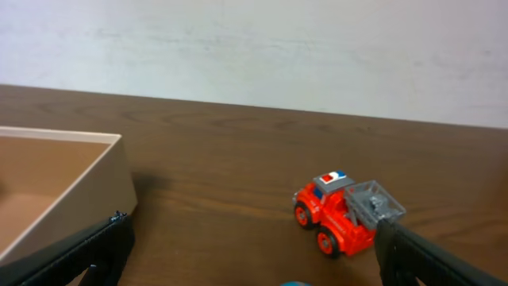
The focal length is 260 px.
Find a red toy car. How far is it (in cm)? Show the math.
Pixel: (341, 206)
Opposite edges: (317, 233), (374, 180)
Apparent size = sqrt((374 - 317)^2 + (233 - 180)^2) = 78 px
Actual size ≈ 8.3 cm
Depth = focal length * actual size / apparent size = 260 * 8.3 / 78 = 27.7 cm
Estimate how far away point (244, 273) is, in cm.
25.8
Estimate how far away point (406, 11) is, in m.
0.477
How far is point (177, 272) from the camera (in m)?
0.255
